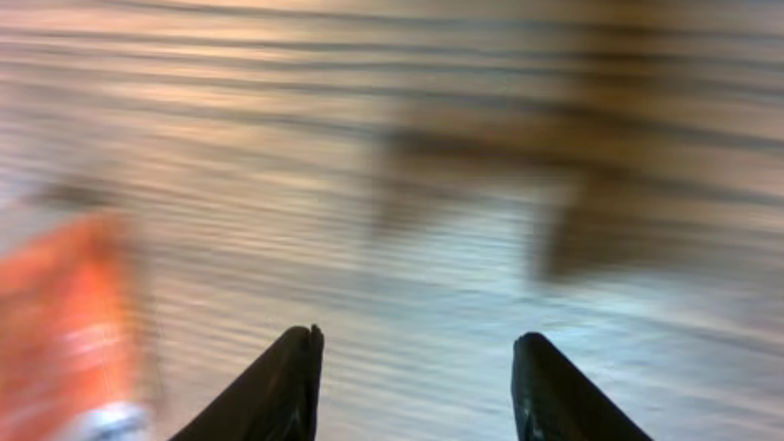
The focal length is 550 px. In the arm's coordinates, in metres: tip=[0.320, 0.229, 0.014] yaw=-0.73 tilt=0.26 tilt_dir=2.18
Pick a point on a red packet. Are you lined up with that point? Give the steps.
Red packet: at (15, 364)
Where the gripper would land: (445, 289)
Error right in the picture ~ -0.081 m
Error up in the picture ~ -0.012 m
Picture right, in the arm's axes = (cos(yaw), sin(yaw)) = (cos(-0.73), sin(-0.73)) = (0.745, -0.667)
Picture up, in the arm's axes = (-sin(yaw), cos(yaw)) = (0.667, 0.745)
Move = error right * picture right + error up * picture up = -0.081 * (0.745, -0.667) + (-0.012) * (0.667, 0.745) = (-0.068, 0.045) m
Target = tip + move = (0.320, 0.229) + (-0.068, 0.045) = (0.252, 0.274) m
Distance to move = sqrt((-0.068)**2 + 0.045**2) = 0.082 m
Lined up (within 0.02 m)? 0.082 >= 0.02, so no
